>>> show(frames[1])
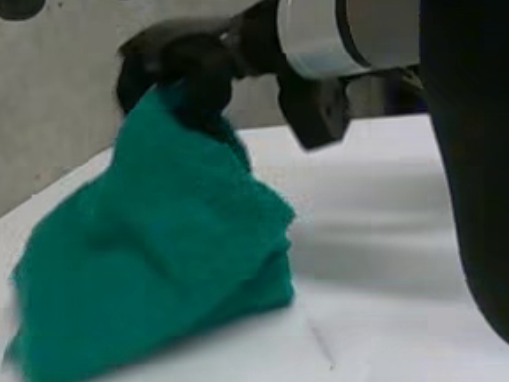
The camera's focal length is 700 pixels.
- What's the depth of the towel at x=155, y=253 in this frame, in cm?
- 44.5cm
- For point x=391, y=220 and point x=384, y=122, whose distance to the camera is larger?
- point x=384, y=122
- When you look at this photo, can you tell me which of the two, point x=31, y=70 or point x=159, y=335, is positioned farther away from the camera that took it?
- point x=31, y=70
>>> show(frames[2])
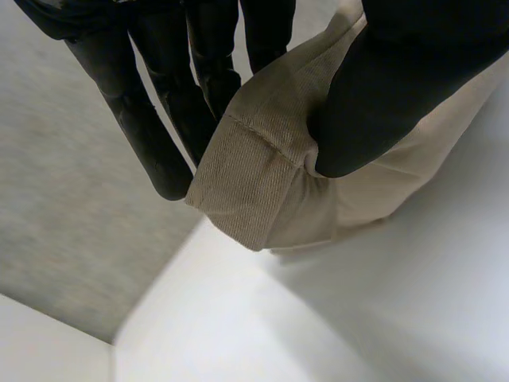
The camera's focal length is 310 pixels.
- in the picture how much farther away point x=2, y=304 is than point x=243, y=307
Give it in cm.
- 13.1cm
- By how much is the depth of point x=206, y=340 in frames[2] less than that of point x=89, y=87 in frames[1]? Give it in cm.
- 49.8cm
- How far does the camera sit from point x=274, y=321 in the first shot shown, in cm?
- 46.8cm
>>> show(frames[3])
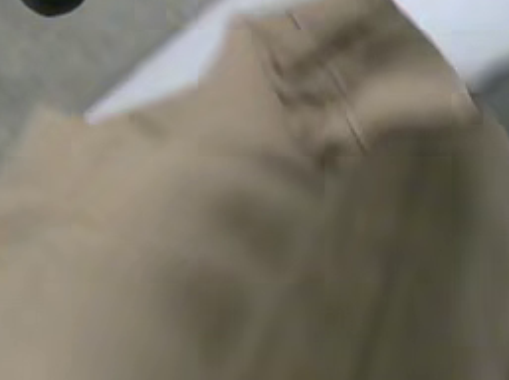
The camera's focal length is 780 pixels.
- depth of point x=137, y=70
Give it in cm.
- 74.8cm
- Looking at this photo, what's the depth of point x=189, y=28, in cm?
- 76.7cm
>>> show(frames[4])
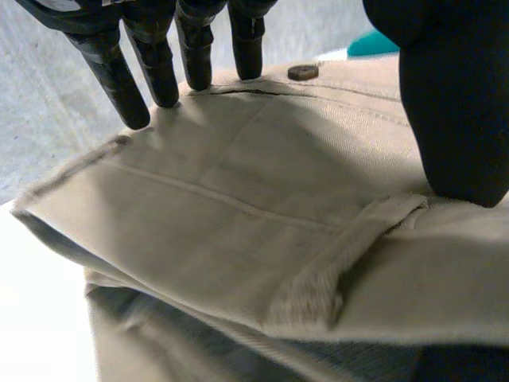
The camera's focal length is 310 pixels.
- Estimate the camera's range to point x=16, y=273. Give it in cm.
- 25.7cm
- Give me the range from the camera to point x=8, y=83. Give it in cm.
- 48.6cm
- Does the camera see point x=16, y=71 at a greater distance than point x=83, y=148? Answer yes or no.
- no
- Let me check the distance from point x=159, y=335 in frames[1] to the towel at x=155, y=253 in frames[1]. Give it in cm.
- 5.7cm
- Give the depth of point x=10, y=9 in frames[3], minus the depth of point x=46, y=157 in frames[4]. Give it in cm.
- 14.8cm
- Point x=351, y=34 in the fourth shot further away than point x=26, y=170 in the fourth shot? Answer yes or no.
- yes
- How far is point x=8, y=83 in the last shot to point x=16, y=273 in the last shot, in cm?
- 38.2cm
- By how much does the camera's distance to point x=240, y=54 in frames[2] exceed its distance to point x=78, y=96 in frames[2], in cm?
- 13.3cm
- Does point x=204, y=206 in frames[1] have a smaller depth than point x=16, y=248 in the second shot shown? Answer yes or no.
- yes
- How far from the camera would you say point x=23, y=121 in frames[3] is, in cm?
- 69.8cm
